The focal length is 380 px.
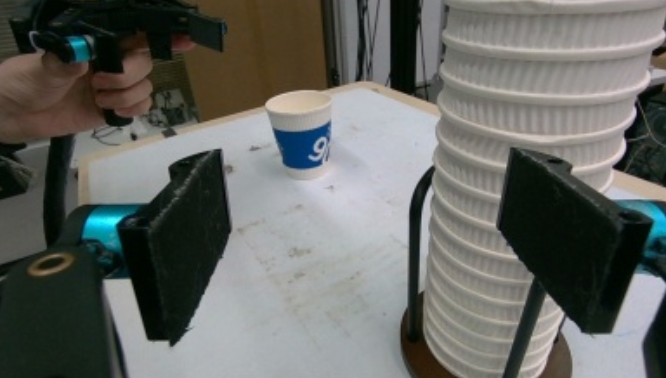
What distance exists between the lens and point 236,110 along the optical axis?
203.2cm

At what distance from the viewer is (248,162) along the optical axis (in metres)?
0.526

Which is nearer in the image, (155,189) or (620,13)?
(620,13)

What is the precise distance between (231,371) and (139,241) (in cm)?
22.4

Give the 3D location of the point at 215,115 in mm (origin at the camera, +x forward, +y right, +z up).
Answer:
(2011, -623, 393)

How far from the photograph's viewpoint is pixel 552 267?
0.272 ft

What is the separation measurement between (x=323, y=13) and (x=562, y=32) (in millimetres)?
2106

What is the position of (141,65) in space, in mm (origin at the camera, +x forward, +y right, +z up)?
(323, -165, 107)

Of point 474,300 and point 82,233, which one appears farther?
point 474,300

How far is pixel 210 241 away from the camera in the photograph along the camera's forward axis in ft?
0.311

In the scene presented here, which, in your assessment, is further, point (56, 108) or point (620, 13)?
point (56, 108)

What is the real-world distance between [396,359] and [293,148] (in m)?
0.271

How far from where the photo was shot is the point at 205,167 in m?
0.093

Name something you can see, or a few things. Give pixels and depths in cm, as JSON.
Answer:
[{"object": "single cup", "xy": [302, 134], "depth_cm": 43.9}]

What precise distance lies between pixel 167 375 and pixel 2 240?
1911mm

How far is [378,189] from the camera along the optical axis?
43.8 cm

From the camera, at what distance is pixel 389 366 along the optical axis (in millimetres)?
249

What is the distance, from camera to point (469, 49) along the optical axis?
14.1 cm
